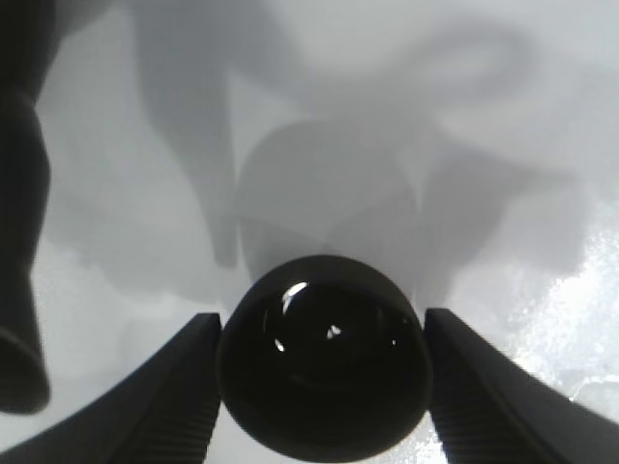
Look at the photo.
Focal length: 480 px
> Distance from camera: which is greater, the spot at x=500, y=296 or the spot at x=102, y=431?
the spot at x=500, y=296
> How far does the camera sit from the spot at x=602, y=362, in millimeters?
141 mm
> Measure how much further back the spot at x=321, y=219 is relative to the spot at x=474, y=31. (in millimeters)
20 mm
> What is the direct line distance between the spot at x=602, y=362 and the spot at x=500, y=296, in millimeters?
35 mm
> Camera-to-spot at x=524, y=14 range, in millimeters?
119 mm
> Measure how far the spot at x=492, y=105 and the spot at x=524, y=14 are from each other. (in millimeters)
22 mm
> Range to the spot at x=492, y=105, in millimeters?
126 mm
